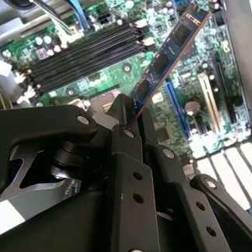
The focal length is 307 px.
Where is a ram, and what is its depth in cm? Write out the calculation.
Pixel: (169, 56)
Edge pixels: (135, 101), (200, 9)
Apparent size = sqrt((200 - 135)^2 + (101 - 9)^2) = 113 px
Physical size ≈ 5.2 cm
Depth = focal length * physical size / apparent size = 307 * 5.2 / 113 = 14.1 cm
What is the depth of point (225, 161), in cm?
41.0
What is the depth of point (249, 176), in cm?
37.3
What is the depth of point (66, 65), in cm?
35.1
